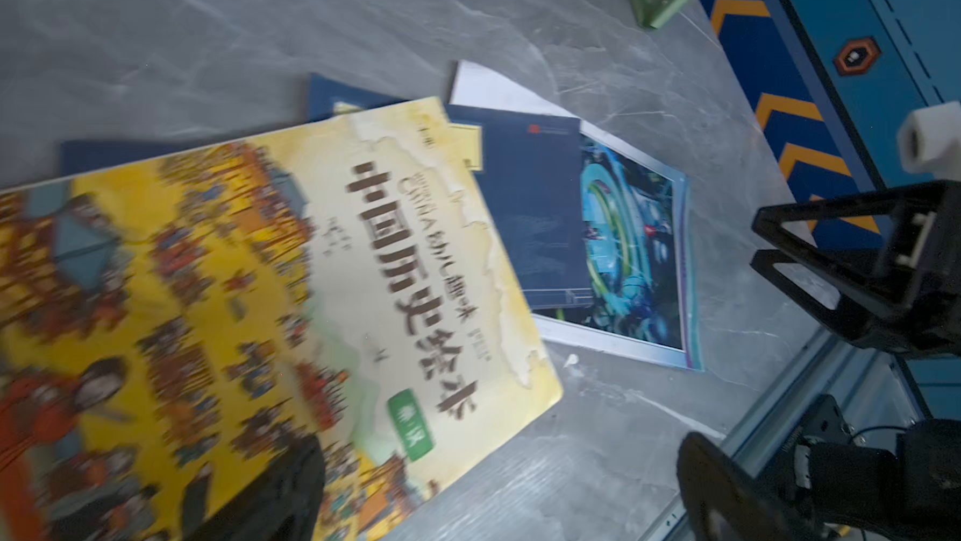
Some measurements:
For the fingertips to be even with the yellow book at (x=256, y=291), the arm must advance 83mm.
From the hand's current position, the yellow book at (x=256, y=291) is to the left.
